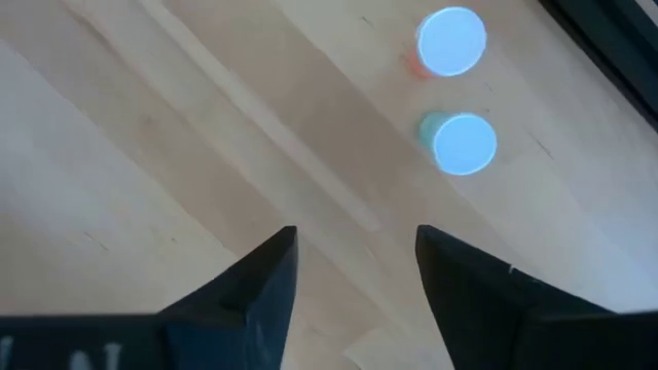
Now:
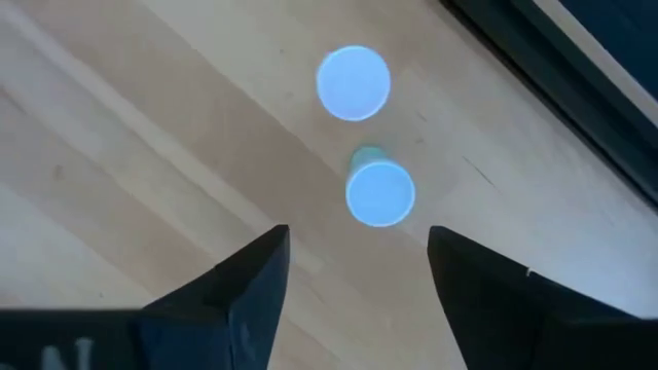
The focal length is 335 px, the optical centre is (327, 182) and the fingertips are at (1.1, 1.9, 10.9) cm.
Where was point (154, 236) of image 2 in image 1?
[230, 190]
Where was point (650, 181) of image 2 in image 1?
out of view
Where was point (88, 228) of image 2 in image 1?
[171, 178]
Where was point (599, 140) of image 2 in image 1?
out of view
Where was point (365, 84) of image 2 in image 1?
[463, 42]
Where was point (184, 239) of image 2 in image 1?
[257, 195]
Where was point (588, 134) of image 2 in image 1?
out of view
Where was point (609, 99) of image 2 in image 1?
out of view
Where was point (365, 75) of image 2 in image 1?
[464, 34]
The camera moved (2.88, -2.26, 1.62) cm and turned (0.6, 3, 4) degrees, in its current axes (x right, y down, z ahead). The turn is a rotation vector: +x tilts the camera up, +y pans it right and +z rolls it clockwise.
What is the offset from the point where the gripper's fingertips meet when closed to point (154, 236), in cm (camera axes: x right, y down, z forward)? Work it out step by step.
In image 1: (230, 190)
Lens distortion: small
Without the rotation = (230, 190) rotated by (-0.6, -3, -4) degrees = (212, 201)
Disparity in x = 212 - 154 = 58 px
Pixels from centre = 212 - 327 = -115 px
Depth = (focal length * move right - pixels from centre * move ahead) / disparity = (335 * 2.88 - (-115) * 1.62) / 58 = (964.8 - (-186.3)) / 58 = 1151.1 / 58 = 19.8 cm
Right of the camera = (x - centre x) * depth / focal length = (154 - 327) * 19.8 / 335 = -10.2 cm
Down from the camera = (y - centre y) * depth / focal length = (236 - 182) * 19.8 / 335 = 3.2 cm
From the fingertips = (right, down, depth) - fingertips = (-10.2, 3.2, 19.8) - (1.1, 1.9, 10.9) = (-11.3, 1.3, 8.9) cm
If I closed now, would that point be between the fingertips? no
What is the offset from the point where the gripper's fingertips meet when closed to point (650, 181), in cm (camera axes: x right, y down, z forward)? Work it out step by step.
In image 1: out of view, so can't triangulate
Depth ~ 16.1 cm
Right of the camera ~ 15.7 cm
Down from the camera ~ -0.1 cm
From the fingertips = (right, down, depth) - fingertips = (15.7, -0.1, 16.1) - (1.1, 1.9, 10.9) = (14.6, -2.0, 5.2) cm
If I closed now, would that point be between the fingertips? no
